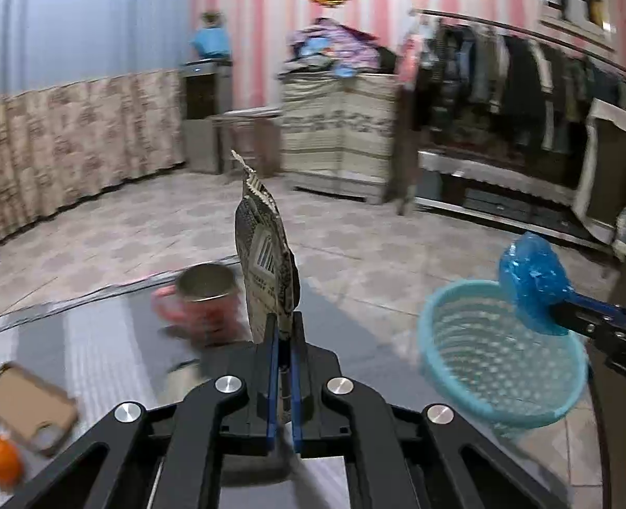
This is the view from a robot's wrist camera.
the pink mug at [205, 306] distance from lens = 12.1 inches
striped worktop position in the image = [86, 350]
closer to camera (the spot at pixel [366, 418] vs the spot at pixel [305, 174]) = the spot at pixel [366, 418]
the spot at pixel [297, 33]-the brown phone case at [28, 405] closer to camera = the brown phone case at [28, 405]
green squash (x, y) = not in frame
